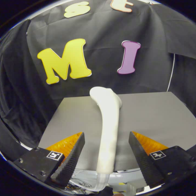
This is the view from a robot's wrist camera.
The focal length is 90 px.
Q: Which is nearer in depth, the white garment steamer seen at x=108, y=122 or the surface at x=70, y=98? Answer in a sentence.
A: Between the white garment steamer seen at x=108, y=122 and the surface at x=70, y=98, the one that comes first in depth is the white garment steamer seen at x=108, y=122.
Q: Compute the depth of the grey tabletop seen at x=163, y=117 in camera coordinates. Answer in a sentence.
A: Measured from the camera, the grey tabletop seen at x=163, y=117 is 211 mm away.
Q: Which one is more in the foreground, the surface at x=82, y=126 or the surface at x=168, y=57? Answer in a sentence.
A: Of the surface at x=168, y=57 and the surface at x=82, y=126, the one nearer the lens is the surface at x=82, y=126.
Q: Are the camera and the surface at x=48, y=79 separated by more than 1100 mm? Yes or no?
A: No
